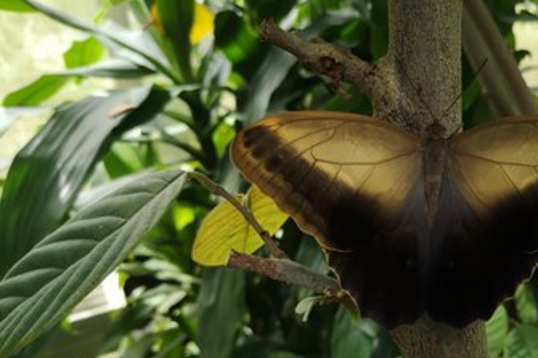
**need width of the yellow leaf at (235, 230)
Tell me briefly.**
2.0 centimetres or so.

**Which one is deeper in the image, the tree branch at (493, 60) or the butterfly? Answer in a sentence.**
It's the tree branch.

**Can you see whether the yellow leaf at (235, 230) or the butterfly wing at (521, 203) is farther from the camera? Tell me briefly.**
the yellow leaf

